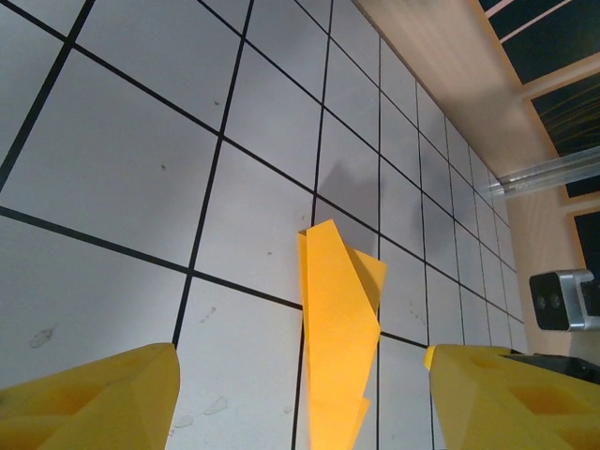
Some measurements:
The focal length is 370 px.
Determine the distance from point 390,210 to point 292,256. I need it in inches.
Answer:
That's roughly 6.8 in.
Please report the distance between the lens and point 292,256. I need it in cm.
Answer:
Estimated at 28.6 cm.
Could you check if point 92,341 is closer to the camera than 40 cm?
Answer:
Yes.
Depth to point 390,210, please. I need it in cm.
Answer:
Around 41.4 cm.
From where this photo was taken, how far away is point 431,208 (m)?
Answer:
0.499 m or so.
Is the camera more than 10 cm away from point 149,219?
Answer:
Yes.
